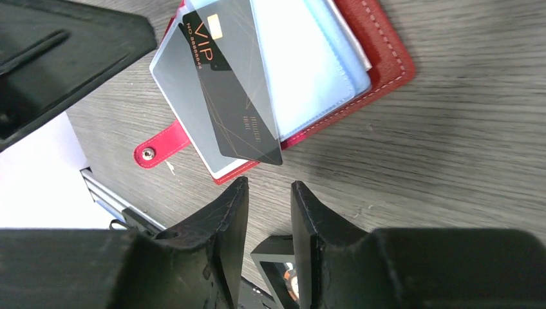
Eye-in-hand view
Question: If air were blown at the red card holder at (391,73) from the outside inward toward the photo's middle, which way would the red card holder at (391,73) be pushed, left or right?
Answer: Left

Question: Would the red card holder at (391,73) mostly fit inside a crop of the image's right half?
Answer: Yes

